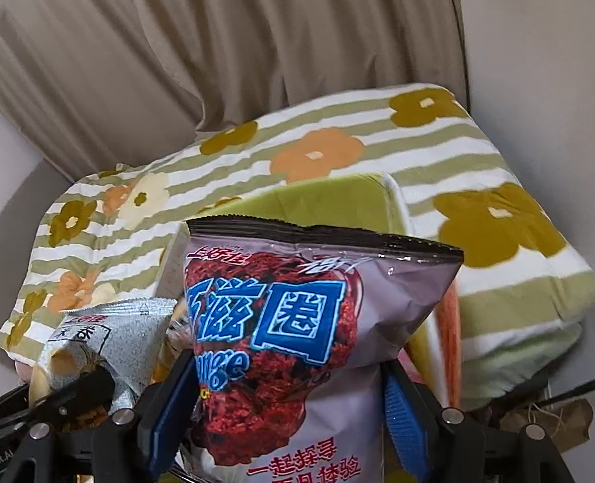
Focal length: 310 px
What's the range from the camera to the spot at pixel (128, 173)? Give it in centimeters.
~146.2cm

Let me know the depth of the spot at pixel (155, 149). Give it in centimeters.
~152.3cm

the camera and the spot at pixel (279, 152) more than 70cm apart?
yes

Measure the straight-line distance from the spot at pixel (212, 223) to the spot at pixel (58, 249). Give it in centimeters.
~140.5cm

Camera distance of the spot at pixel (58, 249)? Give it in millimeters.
~1075mm

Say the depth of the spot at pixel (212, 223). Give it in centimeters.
~12.5cm

